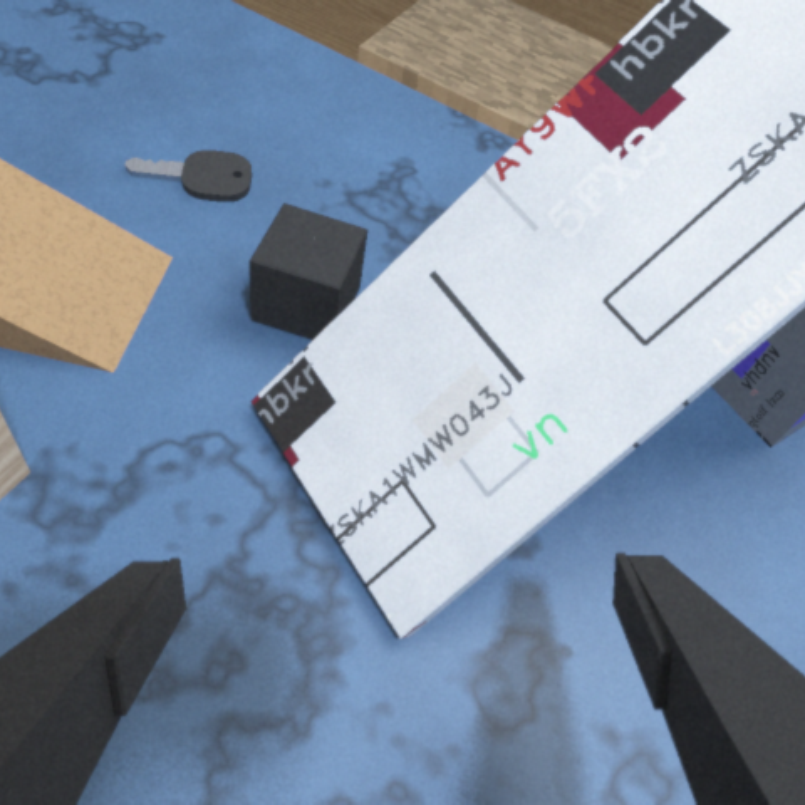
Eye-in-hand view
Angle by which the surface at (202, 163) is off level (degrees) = 0 deg
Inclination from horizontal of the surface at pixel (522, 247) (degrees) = 41 deg
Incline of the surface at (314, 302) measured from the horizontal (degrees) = 90 deg
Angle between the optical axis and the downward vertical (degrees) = 36 deg
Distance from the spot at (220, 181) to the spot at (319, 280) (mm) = 88 millimetres
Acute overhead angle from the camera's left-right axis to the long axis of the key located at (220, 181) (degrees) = 1 deg
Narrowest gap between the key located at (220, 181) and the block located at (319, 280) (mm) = 38 millimetres
